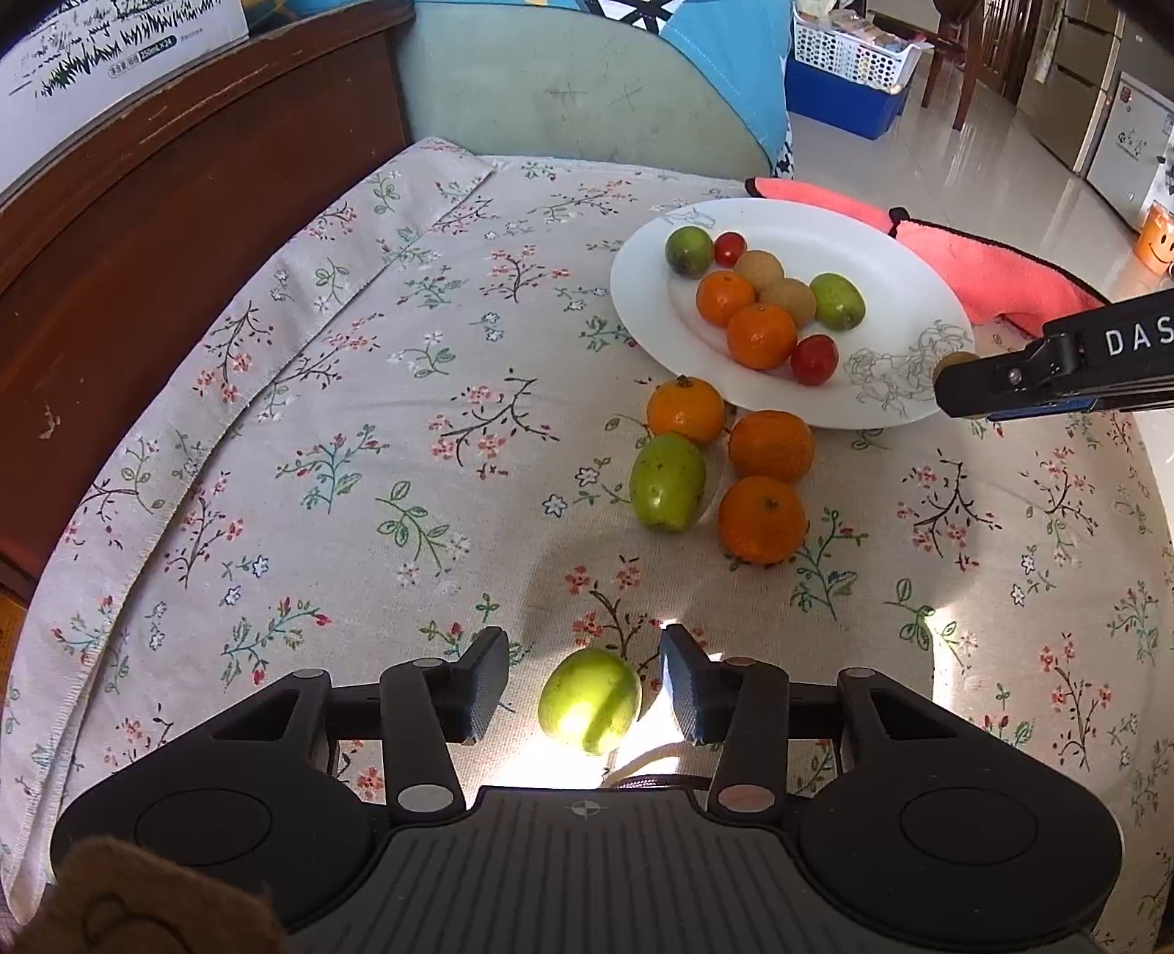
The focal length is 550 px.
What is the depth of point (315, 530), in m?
0.211
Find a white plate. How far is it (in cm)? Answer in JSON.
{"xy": [910, 279], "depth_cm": 27.3}
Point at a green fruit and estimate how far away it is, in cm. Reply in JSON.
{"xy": [666, 481], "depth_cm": 19.2}
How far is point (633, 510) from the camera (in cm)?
21.2
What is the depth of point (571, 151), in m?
0.396
